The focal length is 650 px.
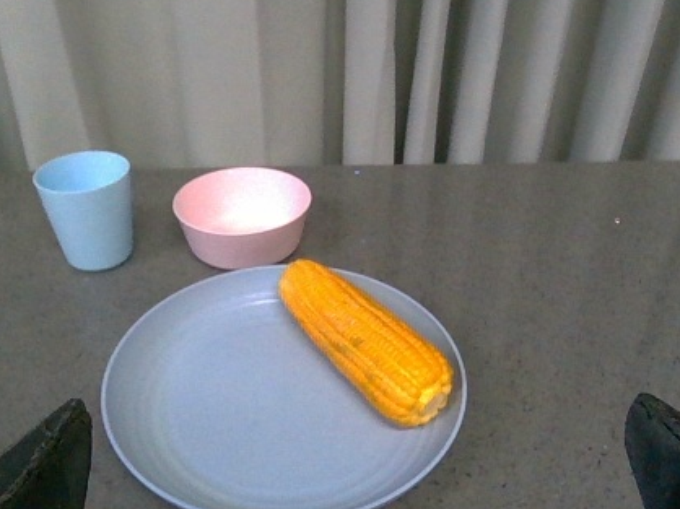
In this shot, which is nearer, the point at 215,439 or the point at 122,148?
the point at 215,439

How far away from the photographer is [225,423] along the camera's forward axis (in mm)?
395

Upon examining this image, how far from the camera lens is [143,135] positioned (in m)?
0.73

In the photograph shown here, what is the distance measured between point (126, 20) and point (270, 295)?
14.00 inches

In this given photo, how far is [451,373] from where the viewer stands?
39.3cm

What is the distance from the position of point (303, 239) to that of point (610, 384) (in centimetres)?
28.0

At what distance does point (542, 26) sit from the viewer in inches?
26.53

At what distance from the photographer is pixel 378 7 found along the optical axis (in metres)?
0.63

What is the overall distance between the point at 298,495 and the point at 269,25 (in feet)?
1.52

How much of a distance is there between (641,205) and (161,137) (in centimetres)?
51.6

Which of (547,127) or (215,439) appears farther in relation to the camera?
(547,127)

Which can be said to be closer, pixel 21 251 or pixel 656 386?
pixel 656 386

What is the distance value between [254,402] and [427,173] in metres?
0.39

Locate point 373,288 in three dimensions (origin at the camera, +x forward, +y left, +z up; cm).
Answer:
(48.0, -2.4, -2.5)

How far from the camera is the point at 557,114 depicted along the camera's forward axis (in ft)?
2.49

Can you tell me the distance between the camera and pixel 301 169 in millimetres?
716

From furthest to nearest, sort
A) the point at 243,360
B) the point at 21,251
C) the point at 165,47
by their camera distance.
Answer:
the point at 165,47, the point at 21,251, the point at 243,360

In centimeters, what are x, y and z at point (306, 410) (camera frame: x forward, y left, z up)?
(40.7, 2.1, -9.9)

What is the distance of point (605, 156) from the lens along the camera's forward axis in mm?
761

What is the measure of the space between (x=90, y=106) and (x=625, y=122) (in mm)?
585

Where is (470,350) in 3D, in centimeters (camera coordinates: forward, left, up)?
(46.8, -9.3, -6.9)

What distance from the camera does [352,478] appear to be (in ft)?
1.20

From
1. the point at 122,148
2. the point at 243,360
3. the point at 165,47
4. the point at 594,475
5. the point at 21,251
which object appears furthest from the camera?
the point at 122,148
